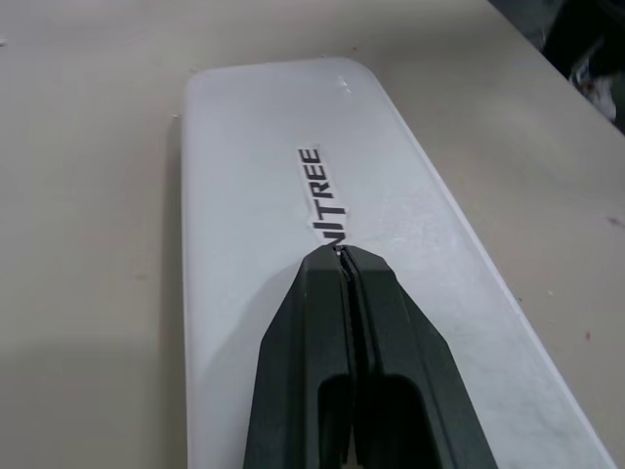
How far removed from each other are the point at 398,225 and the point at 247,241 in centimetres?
4.3

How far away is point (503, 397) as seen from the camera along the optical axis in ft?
0.263

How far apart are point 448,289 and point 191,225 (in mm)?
73

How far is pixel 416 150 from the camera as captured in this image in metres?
0.133

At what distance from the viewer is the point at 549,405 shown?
0.080 m

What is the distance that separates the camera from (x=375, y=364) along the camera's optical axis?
0.198 feet

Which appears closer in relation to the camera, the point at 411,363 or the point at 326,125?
the point at 411,363

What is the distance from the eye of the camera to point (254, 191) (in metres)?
0.118

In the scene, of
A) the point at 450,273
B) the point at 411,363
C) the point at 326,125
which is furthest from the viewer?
the point at 326,125

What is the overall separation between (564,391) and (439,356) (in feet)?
0.136

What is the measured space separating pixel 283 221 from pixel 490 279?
0.058 m

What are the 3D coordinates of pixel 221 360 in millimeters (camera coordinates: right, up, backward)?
(-20, -28, -85)

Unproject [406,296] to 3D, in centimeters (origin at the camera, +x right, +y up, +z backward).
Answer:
(1.8, -1.1, -7.2)

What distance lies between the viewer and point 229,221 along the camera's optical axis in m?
0.111

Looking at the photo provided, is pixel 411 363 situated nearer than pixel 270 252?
Yes

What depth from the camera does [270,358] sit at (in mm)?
62

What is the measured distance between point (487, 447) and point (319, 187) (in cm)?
8.2

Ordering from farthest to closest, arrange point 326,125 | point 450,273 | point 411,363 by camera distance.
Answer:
point 326,125 > point 450,273 > point 411,363

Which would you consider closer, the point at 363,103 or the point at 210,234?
the point at 210,234

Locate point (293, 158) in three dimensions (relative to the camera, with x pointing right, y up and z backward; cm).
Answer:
(-0.6, 2.5, -12.7)

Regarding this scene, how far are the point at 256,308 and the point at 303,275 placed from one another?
2.3 cm

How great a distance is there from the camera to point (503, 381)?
0.270 feet

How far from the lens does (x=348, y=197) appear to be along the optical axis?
0.383 feet
